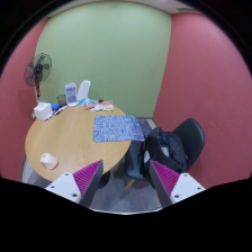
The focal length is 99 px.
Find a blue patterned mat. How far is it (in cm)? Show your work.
Pixel: (119, 128)
Edge pixels: (93, 128), (141, 128)
Apparent size = 141 - 93 = 48 px
Physical size ≈ 29.9 cm
Distance from the camera = focal length * physical size / apparent size = 99 * 29.9 / 48 = 61.7 cm
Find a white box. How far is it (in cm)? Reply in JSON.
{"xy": [43, 110], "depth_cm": 52.7}
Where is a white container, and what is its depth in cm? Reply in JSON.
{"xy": [71, 92], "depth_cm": 70.4}
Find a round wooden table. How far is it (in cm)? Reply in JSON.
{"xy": [73, 141], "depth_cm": 47.6}
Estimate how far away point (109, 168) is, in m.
0.391
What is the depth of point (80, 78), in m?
1.293
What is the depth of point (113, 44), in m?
1.059
